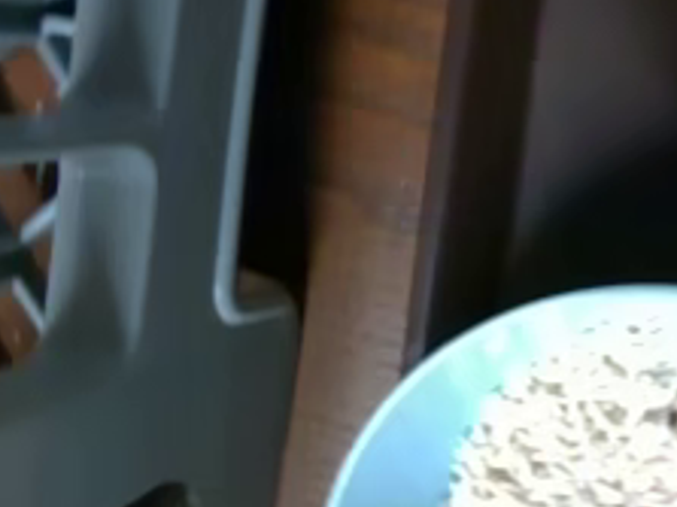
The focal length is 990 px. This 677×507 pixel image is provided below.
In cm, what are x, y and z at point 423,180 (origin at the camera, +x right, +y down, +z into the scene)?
(1.8, -1.5, 20.8)

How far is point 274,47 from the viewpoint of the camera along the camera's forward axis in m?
0.216

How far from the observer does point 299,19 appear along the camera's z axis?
0.698 ft

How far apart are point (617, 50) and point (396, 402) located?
81 mm

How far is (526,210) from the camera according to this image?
199 millimetres

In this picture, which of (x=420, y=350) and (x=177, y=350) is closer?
(x=177, y=350)

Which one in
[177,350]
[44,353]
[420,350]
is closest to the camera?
[44,353]

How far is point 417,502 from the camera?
192mm

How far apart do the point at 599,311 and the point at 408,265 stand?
0.167 ft

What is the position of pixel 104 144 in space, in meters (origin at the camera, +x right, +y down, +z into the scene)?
(-0.034, -0.017, 0.158)

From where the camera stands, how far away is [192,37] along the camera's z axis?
0.552 feet

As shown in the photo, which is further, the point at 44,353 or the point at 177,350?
the point at 177,350

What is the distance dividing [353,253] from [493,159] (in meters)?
0.038

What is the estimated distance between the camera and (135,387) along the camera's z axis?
0.176m

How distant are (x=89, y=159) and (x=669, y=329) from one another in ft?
0.344

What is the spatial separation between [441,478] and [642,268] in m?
0.058

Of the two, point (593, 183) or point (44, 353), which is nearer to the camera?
point (44, 353)

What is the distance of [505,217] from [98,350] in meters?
0.082

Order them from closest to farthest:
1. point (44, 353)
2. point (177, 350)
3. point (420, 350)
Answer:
point (44, 353) → point (177, 350) → point (420, 350)

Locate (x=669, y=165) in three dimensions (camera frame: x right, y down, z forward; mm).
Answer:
(65, -17, 186)

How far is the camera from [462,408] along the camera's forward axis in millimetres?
188

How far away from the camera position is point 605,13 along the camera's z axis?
0.187 m

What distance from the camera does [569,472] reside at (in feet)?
0.619
